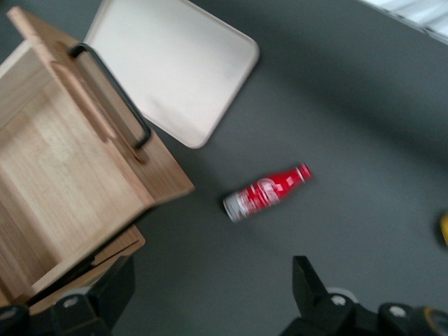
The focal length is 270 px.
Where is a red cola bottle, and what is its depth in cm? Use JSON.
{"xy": [264, 192], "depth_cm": 55.5}
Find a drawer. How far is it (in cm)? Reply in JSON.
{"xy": [78, 178], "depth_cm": 39.2}
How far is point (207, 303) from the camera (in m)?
0.64
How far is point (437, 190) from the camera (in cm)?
52.2
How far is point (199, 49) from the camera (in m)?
0.59
